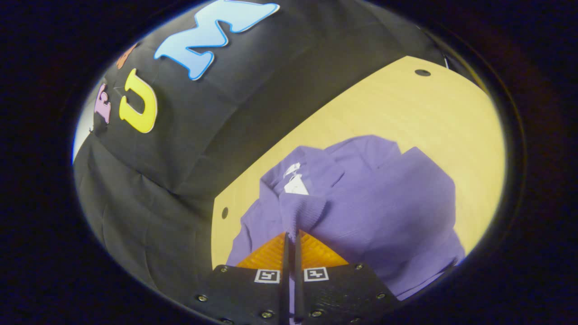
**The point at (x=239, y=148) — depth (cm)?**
49.4 cm.

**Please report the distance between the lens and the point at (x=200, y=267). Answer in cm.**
74.5 cm.

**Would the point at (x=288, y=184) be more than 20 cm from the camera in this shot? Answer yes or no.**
Yes.

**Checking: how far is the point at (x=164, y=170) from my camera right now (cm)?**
54.6 cm.

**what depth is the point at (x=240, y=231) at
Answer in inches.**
15.0 in.

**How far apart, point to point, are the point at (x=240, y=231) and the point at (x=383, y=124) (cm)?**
46.3 cm.

